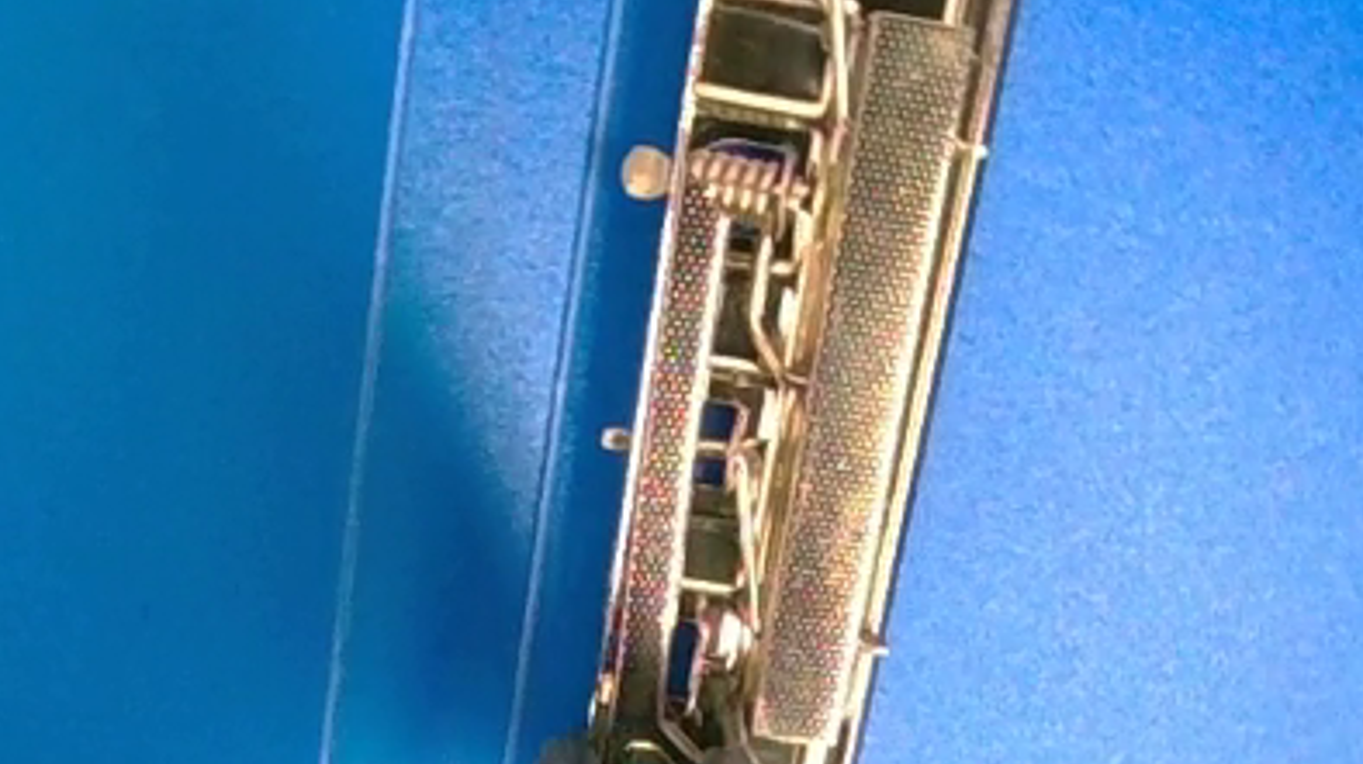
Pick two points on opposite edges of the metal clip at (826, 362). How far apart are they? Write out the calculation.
Real span ≈ 2.6 cm
Endpoints: (652, 328), (933, 384)
Apparent span = sqrt((933 - 652)^2 + (384 - 328)^2) = 287 px
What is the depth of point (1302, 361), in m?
0.144
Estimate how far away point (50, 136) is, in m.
0.131
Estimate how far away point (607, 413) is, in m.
0.136
